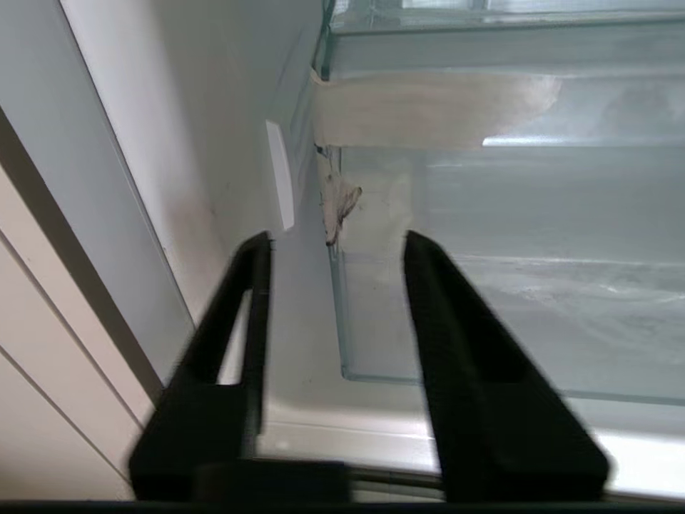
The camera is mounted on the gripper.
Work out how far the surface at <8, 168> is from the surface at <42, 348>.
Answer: Approximately 4.8 inches.
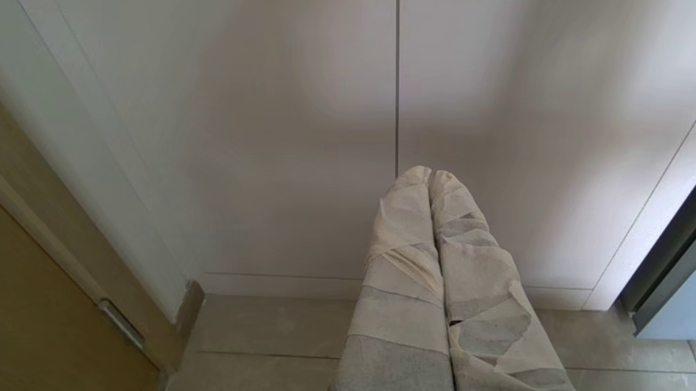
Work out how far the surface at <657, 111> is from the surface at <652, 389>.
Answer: Approximately 26.2 inches.
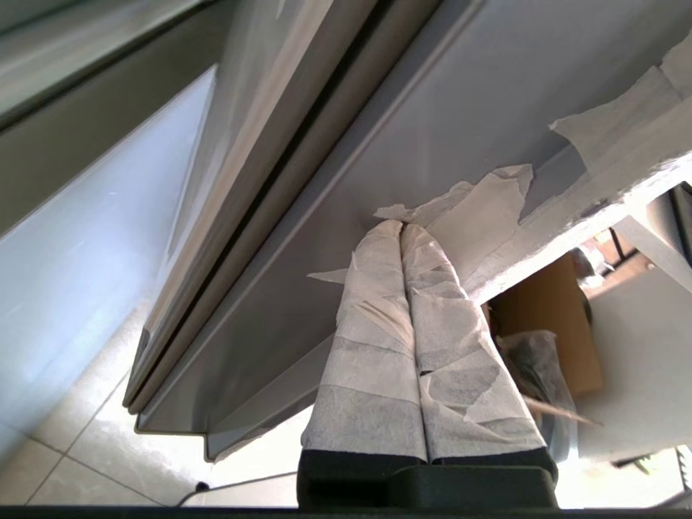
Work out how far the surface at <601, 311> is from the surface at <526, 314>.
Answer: Approximately 9.9 inches.
